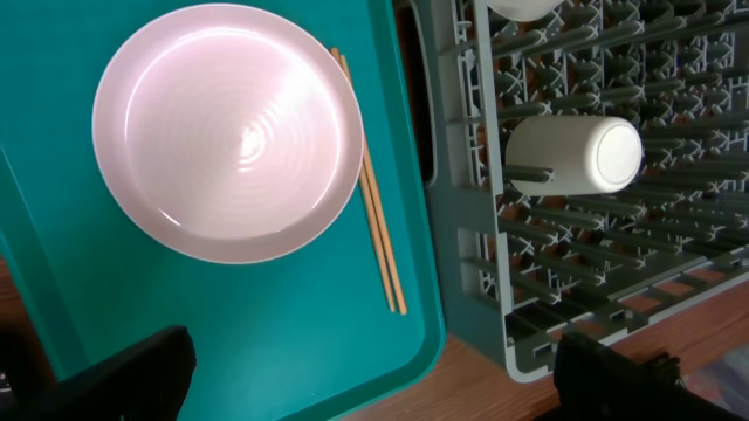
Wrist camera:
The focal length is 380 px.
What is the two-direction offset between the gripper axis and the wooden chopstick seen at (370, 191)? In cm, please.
left by 0.5 cm / down by 5.9 cm
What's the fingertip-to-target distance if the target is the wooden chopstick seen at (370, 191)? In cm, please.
24.7 cm
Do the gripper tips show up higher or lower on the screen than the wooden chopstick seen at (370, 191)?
lower
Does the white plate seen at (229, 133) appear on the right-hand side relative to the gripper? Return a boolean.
false
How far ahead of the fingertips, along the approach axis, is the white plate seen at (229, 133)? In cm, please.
21.4 cm
